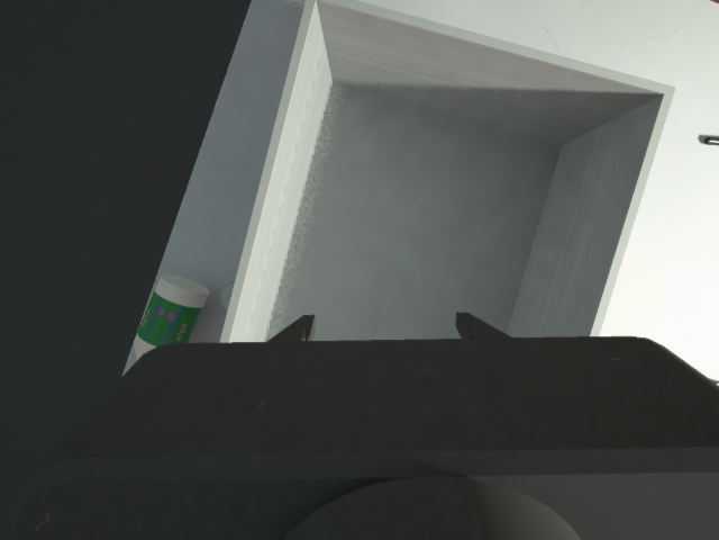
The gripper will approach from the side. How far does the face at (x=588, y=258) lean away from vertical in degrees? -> approximately 0°
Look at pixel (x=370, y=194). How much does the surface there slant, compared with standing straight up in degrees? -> approximately 90°
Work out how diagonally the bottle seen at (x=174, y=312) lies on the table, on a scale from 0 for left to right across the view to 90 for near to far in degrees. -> approximately 66°
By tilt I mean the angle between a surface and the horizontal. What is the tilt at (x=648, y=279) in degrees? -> approximately 0°
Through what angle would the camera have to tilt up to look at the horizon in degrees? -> approximately 87°
